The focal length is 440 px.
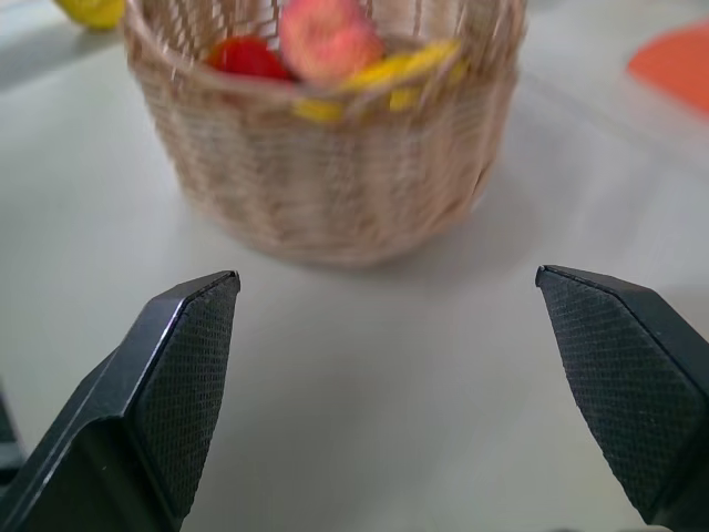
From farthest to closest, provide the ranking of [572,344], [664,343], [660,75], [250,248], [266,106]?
1. [660,75]
2. [250,248]
3. [266,106]
4. [572,344]
5. [664,343]

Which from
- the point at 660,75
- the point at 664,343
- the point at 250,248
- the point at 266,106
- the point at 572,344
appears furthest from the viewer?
the point at 660,75

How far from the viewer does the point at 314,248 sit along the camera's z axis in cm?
21.3

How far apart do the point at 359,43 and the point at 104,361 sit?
0.261 metres

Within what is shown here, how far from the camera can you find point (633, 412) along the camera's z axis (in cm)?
6.9

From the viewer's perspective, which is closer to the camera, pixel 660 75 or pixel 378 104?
pixel 378 104

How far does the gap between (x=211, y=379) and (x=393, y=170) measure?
0.406ft

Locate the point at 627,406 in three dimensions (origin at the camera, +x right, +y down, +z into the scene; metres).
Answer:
(0.045, 0.023, 0.070)

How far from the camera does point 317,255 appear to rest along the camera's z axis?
0.710 ft

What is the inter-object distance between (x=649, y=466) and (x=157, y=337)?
0.077 meters

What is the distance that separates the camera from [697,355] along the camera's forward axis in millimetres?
62

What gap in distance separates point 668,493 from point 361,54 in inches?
10.57

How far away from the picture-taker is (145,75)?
0.185 metres

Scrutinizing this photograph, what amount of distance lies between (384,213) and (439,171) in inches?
1.19

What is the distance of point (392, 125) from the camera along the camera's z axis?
16.4 centimetres

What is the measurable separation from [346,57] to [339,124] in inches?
5.36

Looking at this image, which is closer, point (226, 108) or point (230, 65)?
point (226, 108)

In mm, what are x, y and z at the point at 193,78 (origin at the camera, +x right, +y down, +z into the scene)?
(-58, -70, 163)

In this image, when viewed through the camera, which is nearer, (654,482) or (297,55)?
(654,482)

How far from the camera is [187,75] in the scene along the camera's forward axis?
164mm

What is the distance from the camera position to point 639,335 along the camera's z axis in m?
0.068

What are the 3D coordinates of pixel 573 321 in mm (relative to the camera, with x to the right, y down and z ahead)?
(46, 11, 89)

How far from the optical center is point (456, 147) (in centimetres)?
19.0
